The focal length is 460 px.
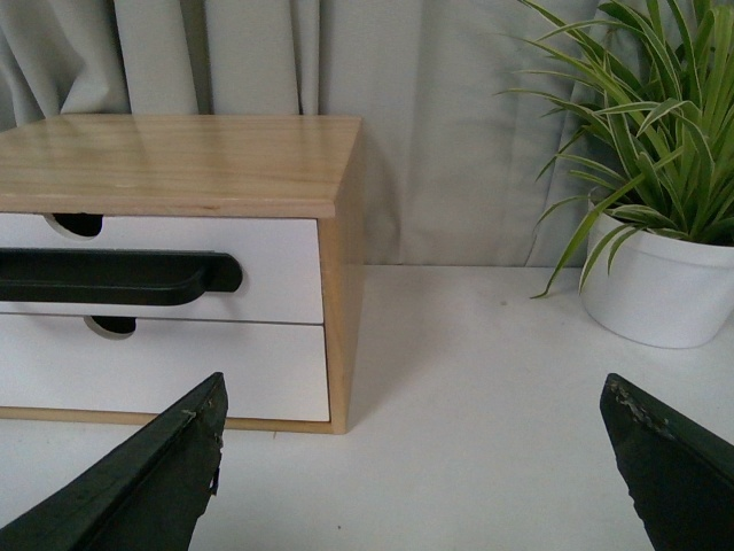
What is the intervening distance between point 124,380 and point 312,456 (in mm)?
163

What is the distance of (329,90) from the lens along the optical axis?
508 millimetres

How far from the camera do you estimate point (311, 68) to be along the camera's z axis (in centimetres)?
48.7

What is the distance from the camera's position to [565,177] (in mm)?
546

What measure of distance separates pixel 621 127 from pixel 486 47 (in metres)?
0.168

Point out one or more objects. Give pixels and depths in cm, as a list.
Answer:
- drawer (276, 258): 29.5 cm

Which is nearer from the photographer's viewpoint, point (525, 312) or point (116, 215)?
point (116, 215)

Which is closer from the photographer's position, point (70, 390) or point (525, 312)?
point (70, 390)

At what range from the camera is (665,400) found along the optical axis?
0.423m

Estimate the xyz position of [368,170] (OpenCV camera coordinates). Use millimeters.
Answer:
(1, -134, 556)

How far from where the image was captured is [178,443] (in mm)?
78

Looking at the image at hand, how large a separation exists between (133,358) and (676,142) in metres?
0.516

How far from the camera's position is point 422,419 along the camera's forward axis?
402 mm

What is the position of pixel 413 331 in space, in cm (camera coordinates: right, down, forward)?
(5.2, 5.6, 51.5)

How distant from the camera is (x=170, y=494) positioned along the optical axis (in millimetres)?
77

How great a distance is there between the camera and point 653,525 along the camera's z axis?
0.085 meters

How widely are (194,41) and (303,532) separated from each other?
1.607 feet

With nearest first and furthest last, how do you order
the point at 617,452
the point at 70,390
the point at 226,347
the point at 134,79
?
1. the point at 617,452
2. the point at 226,347
3. the point at 70,390
4. the point at 134,79
